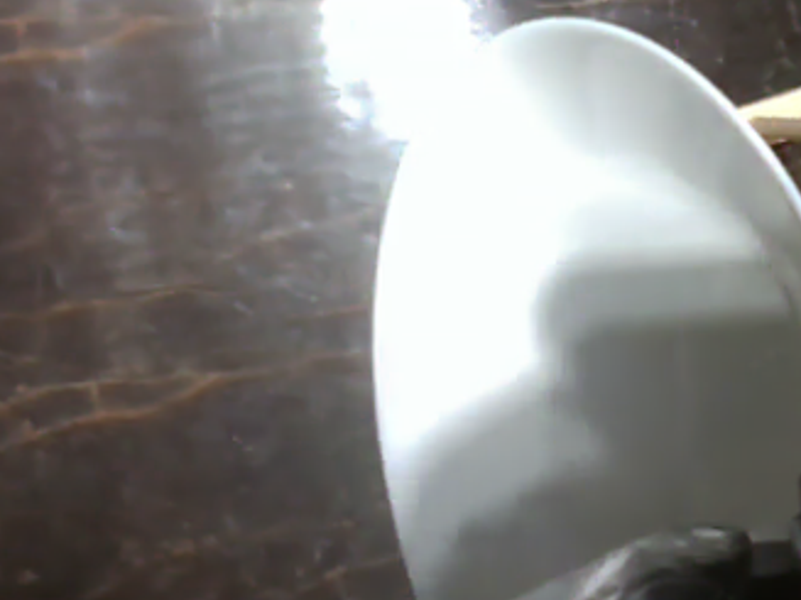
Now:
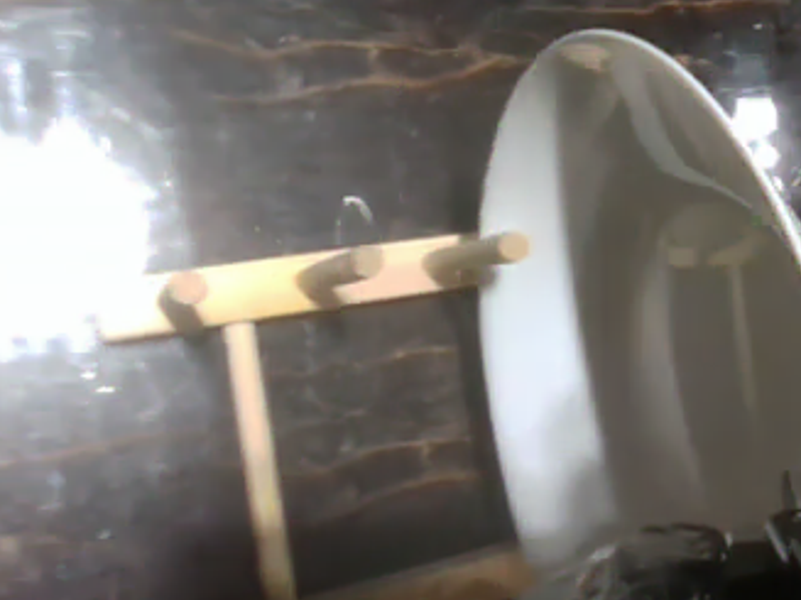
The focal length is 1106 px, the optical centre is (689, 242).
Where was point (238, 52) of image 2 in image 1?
out of view
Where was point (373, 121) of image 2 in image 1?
[663, 15]
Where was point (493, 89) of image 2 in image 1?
out of view
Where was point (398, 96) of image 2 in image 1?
out of view
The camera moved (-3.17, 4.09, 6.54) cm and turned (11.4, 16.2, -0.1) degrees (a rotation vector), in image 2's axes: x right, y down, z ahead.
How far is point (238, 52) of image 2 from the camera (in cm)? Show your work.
Match in image 1: out of view, so can't triangulate
Depth ~ 38.9 cm
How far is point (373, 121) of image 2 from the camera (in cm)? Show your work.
Match in image 1: (663, 15)
Lens distortion: small
Without the rotation = (663, 15) rotated by (-11.4, -16.2, 0.1) degrees = (343, 234)
Disparity in y = 234 - 121 = 113 px
Pixels from centre = 234 - 242 = -8 px
Depth = (focal length * move down - pixels from centre * move ahead) / disparity = (1106 * 4.09 - (-8) * 6.54) / 113 = (4523.54 - (-52.32)) / 113 = 4575.86 / 113 = 40.5 cm
